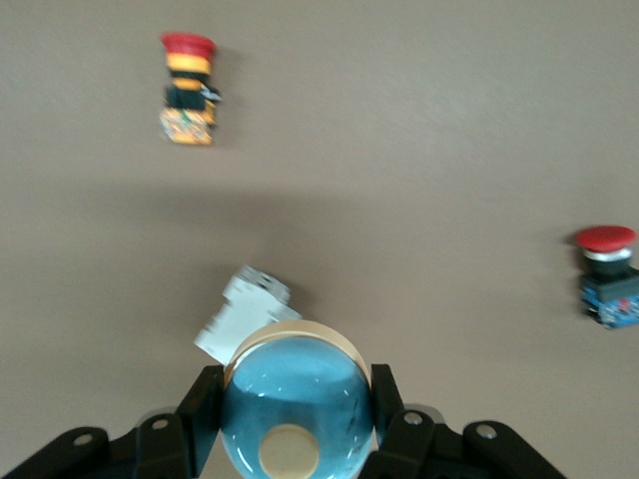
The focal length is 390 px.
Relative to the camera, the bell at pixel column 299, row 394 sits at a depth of 13 centimeters.
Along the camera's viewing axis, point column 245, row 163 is 32 centimeters out.
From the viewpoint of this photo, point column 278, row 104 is 31 centimeters away.
